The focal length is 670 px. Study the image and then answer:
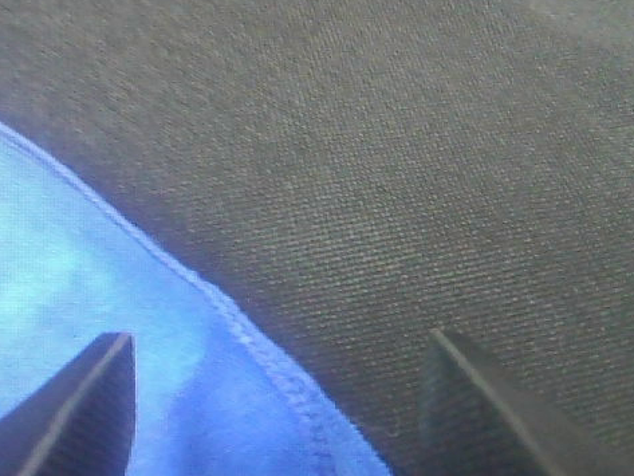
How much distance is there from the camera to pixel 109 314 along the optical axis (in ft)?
0.532

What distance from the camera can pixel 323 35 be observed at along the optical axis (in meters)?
0.226

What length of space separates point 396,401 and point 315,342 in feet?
0.081

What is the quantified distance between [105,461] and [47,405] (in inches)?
0.71

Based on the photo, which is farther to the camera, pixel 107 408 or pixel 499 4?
pixel 499 4

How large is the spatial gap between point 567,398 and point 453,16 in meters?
0.137

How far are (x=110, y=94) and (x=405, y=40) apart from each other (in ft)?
0.338

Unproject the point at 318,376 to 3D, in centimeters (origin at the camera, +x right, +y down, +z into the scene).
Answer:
(0.0, 3.5, 17.1)

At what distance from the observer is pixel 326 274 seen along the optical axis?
0.608 ft

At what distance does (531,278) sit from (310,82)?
0.297ft

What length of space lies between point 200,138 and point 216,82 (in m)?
0.022

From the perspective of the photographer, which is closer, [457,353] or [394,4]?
[457,353]

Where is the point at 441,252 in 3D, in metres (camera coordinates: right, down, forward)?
(0.036, 0.004, 0.197)

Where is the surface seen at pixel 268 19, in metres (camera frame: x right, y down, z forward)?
(-0.016, -0.074, 0.224)

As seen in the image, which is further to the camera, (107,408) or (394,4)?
(394,4)

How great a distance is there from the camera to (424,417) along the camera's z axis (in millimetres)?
128

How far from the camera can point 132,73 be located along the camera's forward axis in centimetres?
20.1

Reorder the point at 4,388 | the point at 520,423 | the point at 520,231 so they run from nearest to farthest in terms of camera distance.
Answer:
the point at 520,423 < the point at 4,388 < the point at 520,231

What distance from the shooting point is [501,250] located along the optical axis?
0.202m

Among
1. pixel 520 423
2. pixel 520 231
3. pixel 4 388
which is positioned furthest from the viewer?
pixel 520 231

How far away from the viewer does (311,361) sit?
173mm

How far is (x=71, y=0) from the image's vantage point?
209 millimetres

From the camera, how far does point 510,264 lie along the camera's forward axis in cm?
20.1
